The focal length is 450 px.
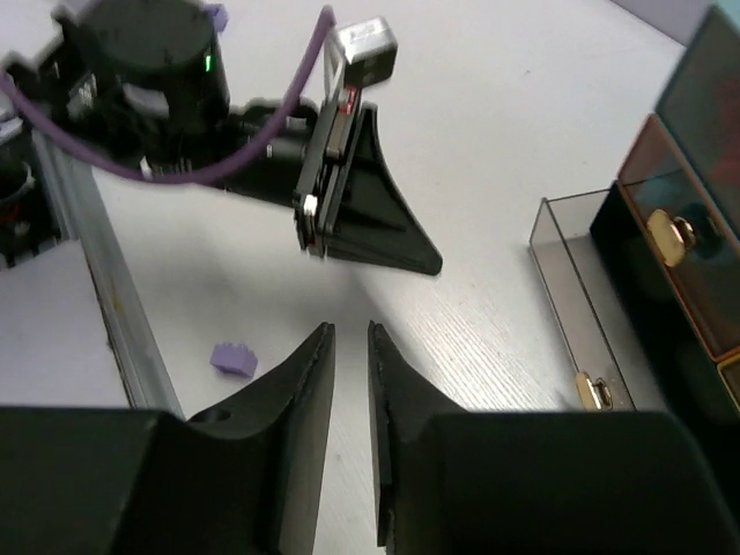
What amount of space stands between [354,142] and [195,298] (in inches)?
10.77

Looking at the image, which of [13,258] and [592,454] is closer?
[592,454]

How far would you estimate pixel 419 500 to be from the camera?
1.54 inches

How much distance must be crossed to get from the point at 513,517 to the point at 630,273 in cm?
44.1

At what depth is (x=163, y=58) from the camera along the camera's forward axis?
21.8 centimetres

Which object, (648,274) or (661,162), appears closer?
(661,162)

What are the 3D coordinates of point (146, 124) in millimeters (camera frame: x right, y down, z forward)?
(-131, -93, 261)

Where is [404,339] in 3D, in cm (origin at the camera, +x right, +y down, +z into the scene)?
(3.2, 5.2, 42.6)

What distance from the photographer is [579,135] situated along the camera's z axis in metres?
0.504

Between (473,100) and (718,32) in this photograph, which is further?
(473,100)

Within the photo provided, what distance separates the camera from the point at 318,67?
61.4 centimetres

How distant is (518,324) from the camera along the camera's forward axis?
418mm

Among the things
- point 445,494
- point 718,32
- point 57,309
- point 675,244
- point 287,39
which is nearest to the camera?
point 445,494

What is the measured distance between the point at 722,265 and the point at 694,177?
0.192 ft

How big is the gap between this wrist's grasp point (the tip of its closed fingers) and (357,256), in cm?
16.6

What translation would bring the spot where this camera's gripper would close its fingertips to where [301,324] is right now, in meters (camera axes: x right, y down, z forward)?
(-0.062, 0.023, 0.297)

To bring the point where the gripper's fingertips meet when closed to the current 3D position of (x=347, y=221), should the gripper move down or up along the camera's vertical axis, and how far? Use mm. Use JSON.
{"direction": "up", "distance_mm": 57}

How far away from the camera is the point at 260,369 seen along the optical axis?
16.95 inches

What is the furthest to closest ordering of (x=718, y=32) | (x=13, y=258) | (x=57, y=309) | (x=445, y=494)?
(x=13, y=258) → (x=57, y=309) → (x=718, y=32) → (x=445, y=494)

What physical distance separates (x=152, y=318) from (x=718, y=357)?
495 millimetres

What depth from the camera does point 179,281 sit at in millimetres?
489

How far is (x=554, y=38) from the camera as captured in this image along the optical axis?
57.9 centimetres

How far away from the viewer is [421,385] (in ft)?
0.311

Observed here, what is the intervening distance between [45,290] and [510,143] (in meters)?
0.548

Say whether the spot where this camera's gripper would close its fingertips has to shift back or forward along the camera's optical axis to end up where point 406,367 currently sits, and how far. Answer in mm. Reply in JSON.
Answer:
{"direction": "back", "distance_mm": 43}

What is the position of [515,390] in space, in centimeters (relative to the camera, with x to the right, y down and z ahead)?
(12.5, 9.2, 39.1)

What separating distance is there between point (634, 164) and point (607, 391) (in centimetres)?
17.6
